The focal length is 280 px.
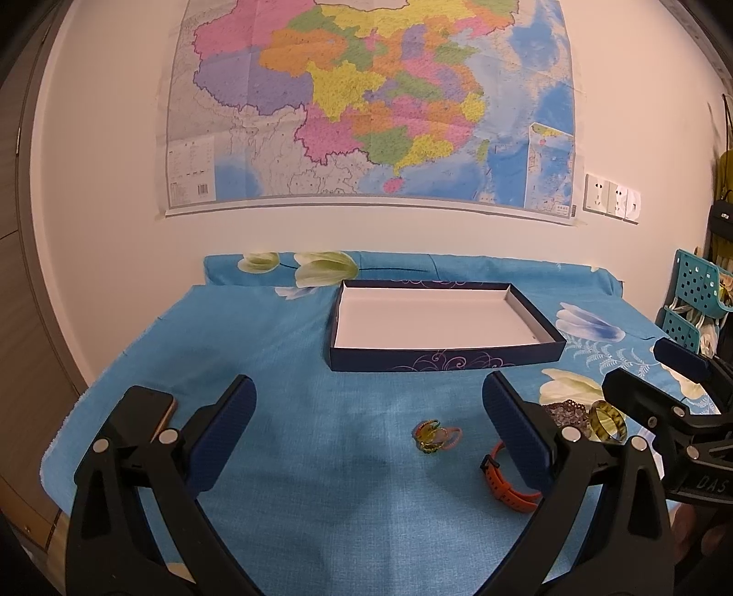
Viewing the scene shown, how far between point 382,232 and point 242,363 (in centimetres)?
35.3

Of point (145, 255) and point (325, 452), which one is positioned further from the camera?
point (145, 255)

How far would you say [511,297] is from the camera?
450mm

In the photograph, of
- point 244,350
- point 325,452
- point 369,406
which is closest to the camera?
point 325,452

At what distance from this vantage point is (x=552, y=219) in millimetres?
512

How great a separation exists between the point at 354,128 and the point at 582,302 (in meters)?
0.566

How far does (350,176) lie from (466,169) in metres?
0.221

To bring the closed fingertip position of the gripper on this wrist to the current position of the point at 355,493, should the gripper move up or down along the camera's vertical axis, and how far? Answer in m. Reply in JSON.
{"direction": "down", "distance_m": 0.111}

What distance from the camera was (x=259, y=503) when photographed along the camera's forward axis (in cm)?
15.4

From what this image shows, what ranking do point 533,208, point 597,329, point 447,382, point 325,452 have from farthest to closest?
point 533,208 → point 597,329 → point 447,382 → point 325,452

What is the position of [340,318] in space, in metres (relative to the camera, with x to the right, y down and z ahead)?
(-0.040, 0.032, 0.400)

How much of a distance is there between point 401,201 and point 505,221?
0.222 meters

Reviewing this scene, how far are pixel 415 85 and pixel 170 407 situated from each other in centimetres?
60.2

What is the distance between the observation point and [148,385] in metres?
0.239

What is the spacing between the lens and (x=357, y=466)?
0.195 metres

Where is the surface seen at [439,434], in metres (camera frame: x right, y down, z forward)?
(0.062, 0.121, 0.221)

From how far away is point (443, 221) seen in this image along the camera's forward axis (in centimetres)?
52.1

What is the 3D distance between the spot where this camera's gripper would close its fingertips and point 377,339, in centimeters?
22.8

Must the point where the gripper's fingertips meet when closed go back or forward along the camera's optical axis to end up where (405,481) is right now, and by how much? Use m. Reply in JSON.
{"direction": "forward", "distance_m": 0.051}

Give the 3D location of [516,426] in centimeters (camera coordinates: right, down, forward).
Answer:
(4.9, 4.3, 7.6)

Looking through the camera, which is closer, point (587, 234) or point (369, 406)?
point (369, 406)

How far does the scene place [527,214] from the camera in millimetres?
510

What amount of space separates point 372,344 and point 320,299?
144mm

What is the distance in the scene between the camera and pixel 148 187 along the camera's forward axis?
0.470m

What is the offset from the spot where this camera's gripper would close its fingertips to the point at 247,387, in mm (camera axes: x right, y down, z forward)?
(-46, 0, -34)

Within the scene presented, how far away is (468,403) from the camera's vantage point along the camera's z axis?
0.258m

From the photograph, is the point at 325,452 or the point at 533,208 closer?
the point at 325,452
